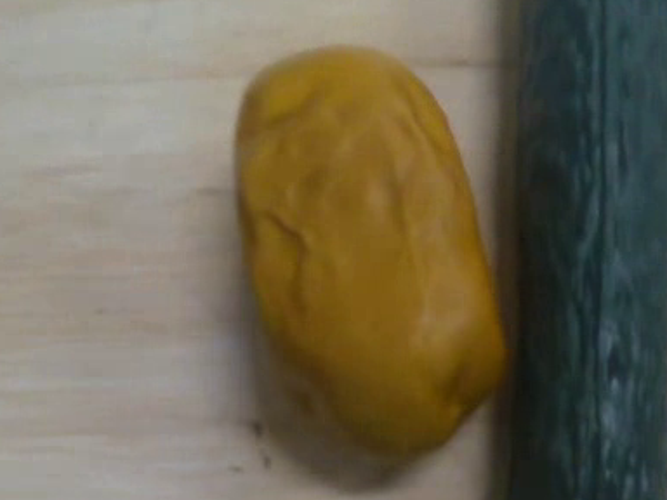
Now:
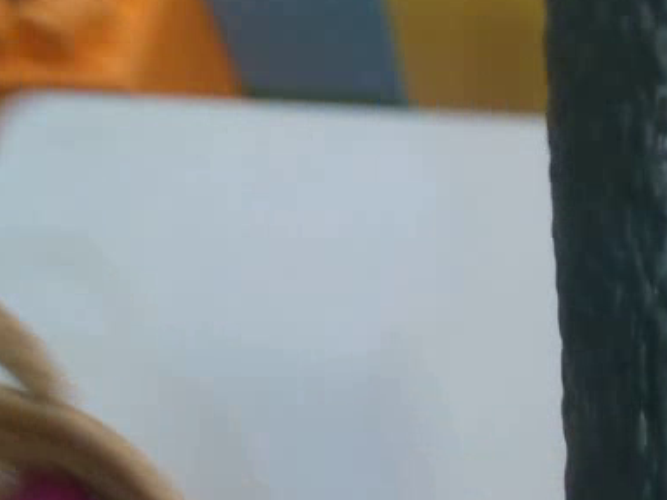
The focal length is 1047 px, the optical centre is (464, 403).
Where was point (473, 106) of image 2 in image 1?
out of view
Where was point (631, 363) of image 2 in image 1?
moved
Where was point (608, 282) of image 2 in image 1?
moved
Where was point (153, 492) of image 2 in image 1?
out of view
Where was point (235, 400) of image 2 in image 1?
out of view
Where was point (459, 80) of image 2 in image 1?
out of view
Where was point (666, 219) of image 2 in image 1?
moved
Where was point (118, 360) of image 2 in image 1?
out of view
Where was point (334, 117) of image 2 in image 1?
out of view
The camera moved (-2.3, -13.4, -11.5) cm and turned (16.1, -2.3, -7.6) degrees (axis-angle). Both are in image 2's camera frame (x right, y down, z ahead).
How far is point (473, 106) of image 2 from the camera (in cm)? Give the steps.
Match in image 1: out of view, so can't triangulate
Depth by eye ≈ 93.6 cm
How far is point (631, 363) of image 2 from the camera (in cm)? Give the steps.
Match in image 1: it moved, so can't triangulate
Depth by eye ≈ 14.2 cm
